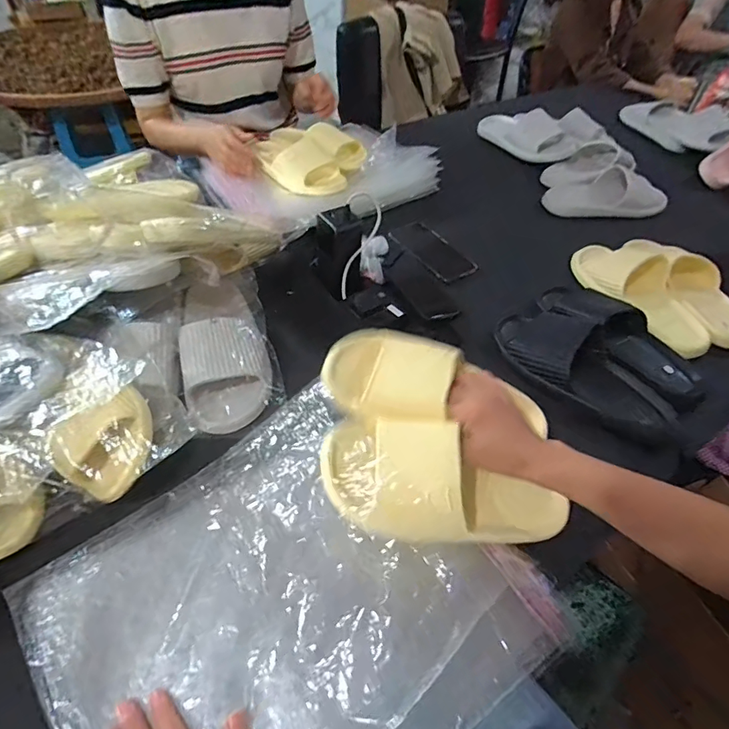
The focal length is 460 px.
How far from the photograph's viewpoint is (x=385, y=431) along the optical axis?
42.6 centimetres

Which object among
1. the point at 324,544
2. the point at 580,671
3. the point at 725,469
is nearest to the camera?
the point at 324,544

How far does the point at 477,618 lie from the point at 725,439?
85.8 centimetres

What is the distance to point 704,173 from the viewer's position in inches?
42.31

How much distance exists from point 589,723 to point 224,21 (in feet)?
5.416

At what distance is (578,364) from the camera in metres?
0.615

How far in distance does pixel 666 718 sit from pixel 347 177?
1262 mm

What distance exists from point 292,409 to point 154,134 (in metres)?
0.967

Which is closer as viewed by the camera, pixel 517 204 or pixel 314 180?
pixel 314 180

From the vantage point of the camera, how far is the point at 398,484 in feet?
1.339

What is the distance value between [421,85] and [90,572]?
1706mm

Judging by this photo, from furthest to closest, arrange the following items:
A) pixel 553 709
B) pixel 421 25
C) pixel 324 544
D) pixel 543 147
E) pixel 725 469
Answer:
pixel 421 25 → pixel 543 147 → pixel 725 469 → pixel 553 709 → pixel 324 544

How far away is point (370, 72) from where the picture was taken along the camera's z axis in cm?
150.7

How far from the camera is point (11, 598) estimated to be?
40.1 centimetres

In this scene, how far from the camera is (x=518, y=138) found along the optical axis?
1.141m

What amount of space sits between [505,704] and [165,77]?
1.346 metres

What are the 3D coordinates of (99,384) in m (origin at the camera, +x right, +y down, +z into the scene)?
(-0.257, 0.019, 0.444)

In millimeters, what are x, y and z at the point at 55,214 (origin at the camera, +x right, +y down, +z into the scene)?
(-472, -229, 697)

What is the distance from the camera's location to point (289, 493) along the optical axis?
46.7 cm

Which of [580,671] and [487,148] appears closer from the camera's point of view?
[580,671]

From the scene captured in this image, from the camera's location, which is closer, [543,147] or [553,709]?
[553,709]

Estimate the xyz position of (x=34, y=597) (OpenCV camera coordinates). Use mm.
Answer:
(-287, 203, 397)

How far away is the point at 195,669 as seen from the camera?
0.387m
